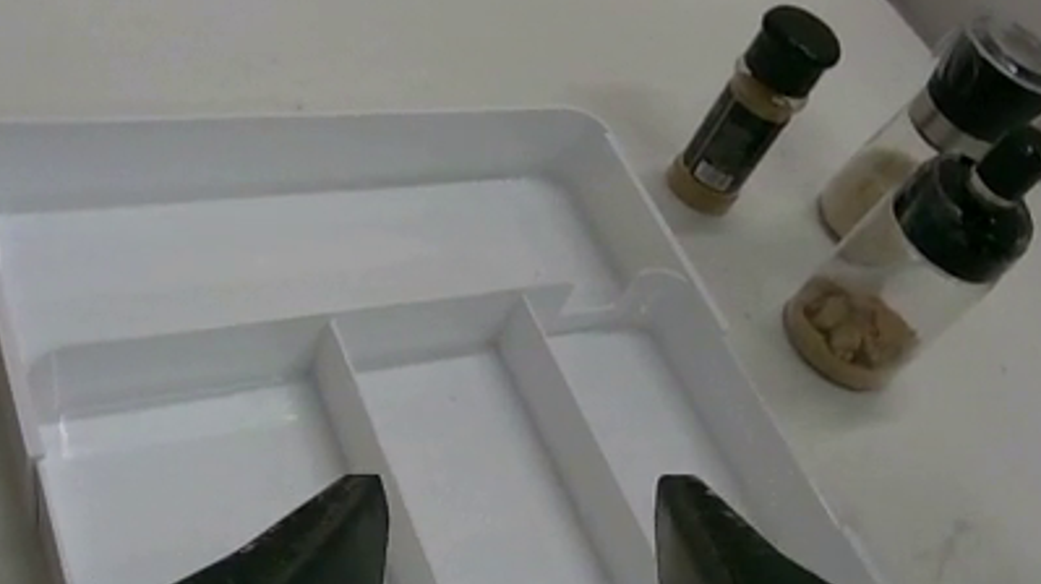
- Distance (the small condiment bottle at pixel (786, 58), the white tray at pixel (559, 376)): 19.6 cm
- approx. length of the small condiment bottle at pixel (786, 58): 10.8 cm
- the small condiment bottle at pixel (786, 58)_width: 3.6 cm
